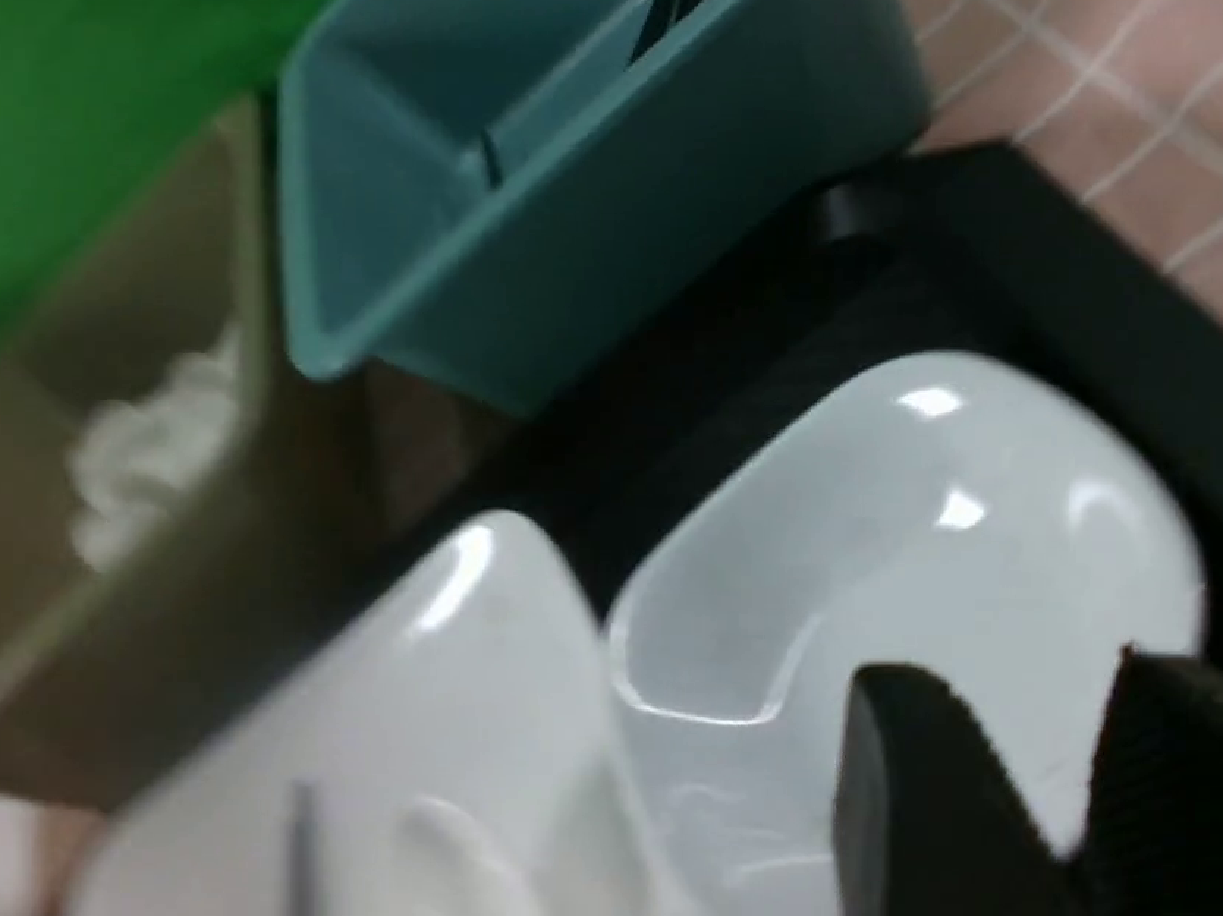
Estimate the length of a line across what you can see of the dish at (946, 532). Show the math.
Actual size ≈ 13.4 cm
Opposite edges: (619, 694), (1196, 553)
Size in the image = √((1196 - 619)² + (694 - 553)²) = 594 px
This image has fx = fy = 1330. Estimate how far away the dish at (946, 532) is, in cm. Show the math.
Depth = focal length × actual size / size in the image = 1330 × 13.4 / 594 = 30.0 cm
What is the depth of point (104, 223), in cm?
67.2
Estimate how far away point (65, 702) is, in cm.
46.1
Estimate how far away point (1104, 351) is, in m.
0.289
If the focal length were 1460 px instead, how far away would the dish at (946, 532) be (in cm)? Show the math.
Depth = focal length × actual size / size in the image = 1460 × 13.4 / 594 = 32.9 cm
